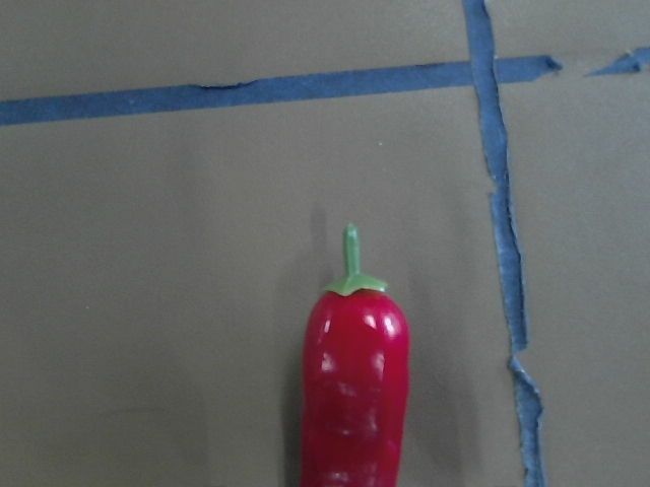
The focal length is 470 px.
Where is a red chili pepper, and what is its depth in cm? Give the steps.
Location: (355, 357)
Edges: (304, 355), (407, 356)
Size in the image = √((407 - 304)² + (356 - 355)²) = 103 px
Actual size ≈ 3.1 cm
Depth = focal length × actual size / size in the image = 470 × 3.1 / 103 = 14.1 cm
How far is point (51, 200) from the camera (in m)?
0.177
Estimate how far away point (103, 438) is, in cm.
16.6
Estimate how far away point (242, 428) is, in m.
0.166
